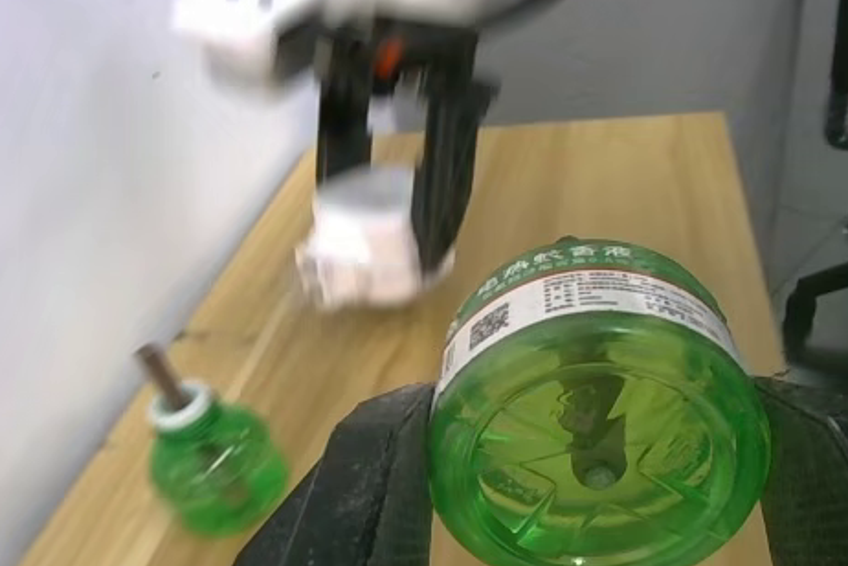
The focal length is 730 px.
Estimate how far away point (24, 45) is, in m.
0.287
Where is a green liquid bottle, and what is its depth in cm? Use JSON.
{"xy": [217, 469], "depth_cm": 25.3}
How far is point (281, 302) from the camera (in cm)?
37.3
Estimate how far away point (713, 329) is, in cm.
8.9
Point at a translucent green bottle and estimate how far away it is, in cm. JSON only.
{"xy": [601, 438], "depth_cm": 8.9}
